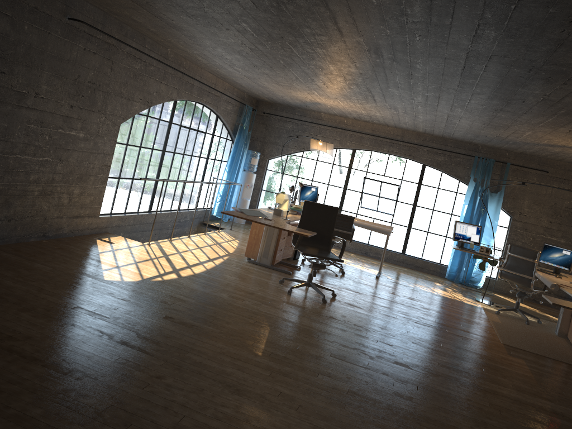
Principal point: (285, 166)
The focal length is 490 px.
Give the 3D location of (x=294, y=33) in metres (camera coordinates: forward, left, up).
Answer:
(4.36, -0.07, 1.18)

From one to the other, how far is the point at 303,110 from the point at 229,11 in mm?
5834

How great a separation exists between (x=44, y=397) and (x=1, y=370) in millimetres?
335

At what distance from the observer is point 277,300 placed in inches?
197

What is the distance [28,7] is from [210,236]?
4.32 metres

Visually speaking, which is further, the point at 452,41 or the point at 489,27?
the point at 452,41

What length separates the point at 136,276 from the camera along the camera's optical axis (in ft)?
15.4

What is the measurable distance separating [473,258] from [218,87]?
533 cm

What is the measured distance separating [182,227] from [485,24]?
6.28m

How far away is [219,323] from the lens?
3964 mm

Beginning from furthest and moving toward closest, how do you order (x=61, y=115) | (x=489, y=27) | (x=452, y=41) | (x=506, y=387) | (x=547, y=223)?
(x=547, y=223), (x=61, y=115), (x=506, y=387), (x=452, y=41), (x=489, y=27)

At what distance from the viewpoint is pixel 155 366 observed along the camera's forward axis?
2.99 metres

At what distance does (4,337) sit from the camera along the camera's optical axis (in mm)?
2910

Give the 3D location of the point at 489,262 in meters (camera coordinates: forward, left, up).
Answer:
(8.51, -3.52, -1.66)

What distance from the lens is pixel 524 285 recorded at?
676 cm

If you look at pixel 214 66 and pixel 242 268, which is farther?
pixel 214 66

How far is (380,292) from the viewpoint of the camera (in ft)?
21.4

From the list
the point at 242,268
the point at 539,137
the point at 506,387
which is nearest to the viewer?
the point at 506,387

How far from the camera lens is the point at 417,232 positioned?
19449 millimetres

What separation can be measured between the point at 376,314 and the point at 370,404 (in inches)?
90.1

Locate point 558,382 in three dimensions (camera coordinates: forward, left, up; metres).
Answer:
(4.51, -2.49, -1.98)

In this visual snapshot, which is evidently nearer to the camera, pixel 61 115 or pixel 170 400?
pixel 170 400

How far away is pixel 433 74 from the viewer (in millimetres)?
4633
